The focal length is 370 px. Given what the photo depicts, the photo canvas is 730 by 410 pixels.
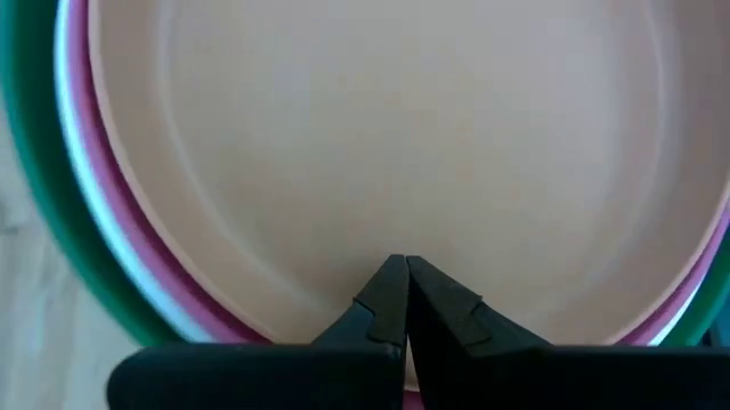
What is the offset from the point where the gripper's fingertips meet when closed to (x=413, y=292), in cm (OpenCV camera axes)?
(0.0, 0.0, -2.5)

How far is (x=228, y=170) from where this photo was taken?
0.399ft

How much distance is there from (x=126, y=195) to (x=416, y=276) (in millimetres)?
89

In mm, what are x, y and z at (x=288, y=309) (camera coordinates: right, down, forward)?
(-25, 32, 117)

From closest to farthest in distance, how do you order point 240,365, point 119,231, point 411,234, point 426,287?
point 240,365 → point 426,287 → point 119,231 → point 411,234

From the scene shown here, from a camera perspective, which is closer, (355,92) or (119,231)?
(119,231)

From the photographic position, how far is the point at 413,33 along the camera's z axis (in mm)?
136

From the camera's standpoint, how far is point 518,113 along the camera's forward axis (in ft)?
0.464

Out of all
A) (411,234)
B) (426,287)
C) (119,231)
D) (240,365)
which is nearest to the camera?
(240,365)

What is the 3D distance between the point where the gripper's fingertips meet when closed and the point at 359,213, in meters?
0.028

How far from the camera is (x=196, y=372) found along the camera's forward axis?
0.035m

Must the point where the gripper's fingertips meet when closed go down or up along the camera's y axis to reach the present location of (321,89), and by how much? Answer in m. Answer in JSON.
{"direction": "up", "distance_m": 0.061}

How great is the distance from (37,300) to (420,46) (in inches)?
6.35

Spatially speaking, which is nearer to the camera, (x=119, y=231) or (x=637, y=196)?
(x=119, y=231)

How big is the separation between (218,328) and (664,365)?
105 millimetres

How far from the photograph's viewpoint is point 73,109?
108mm

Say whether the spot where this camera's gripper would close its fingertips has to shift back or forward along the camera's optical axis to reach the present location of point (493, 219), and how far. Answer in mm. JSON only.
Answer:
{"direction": "forward", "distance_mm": 26}

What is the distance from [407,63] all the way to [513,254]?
0.264ft

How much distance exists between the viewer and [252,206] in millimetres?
123

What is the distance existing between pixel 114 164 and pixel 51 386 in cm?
7.7

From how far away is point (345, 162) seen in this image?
0.129 meters

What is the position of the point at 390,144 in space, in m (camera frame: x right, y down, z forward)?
(0.008, -0.023, 0.132)

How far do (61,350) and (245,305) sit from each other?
70 mm

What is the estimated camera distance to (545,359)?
1.40 inches

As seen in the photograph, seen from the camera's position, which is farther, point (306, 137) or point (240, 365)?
point (306, 137)

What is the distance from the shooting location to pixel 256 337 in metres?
0.110

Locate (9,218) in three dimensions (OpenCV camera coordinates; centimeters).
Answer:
(-12.4, 0.3, 12.6)
